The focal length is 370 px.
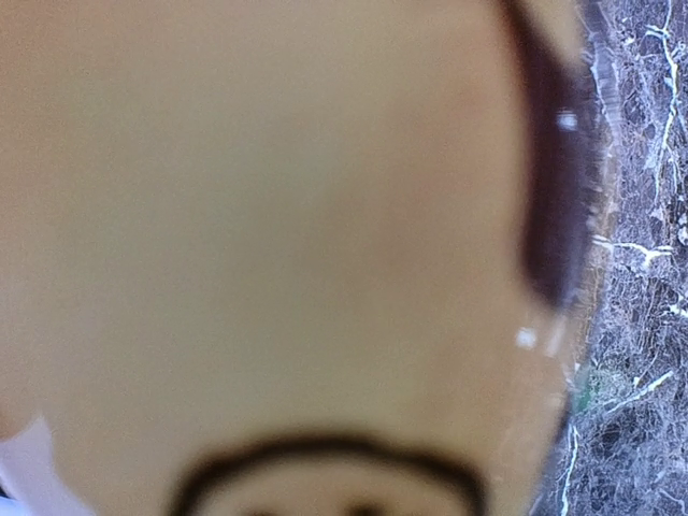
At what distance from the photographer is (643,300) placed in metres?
0.268

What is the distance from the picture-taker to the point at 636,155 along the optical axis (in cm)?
27.8

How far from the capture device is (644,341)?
26.0 cm

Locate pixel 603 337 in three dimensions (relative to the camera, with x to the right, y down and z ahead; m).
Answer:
(0.279, 0.080, 0.308)

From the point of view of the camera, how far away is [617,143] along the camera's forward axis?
302 millimetres

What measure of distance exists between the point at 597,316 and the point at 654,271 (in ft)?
0.271

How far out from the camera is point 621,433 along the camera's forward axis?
0.855ft

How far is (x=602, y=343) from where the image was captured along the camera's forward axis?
1.012ft

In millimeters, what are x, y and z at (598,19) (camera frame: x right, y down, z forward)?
(320, -291, 302)

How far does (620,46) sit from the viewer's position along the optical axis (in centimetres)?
27.9

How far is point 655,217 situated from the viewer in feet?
0.853

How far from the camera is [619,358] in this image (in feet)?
0.934

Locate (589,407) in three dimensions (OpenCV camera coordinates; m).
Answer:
(0.272, 0.159, 0.308)
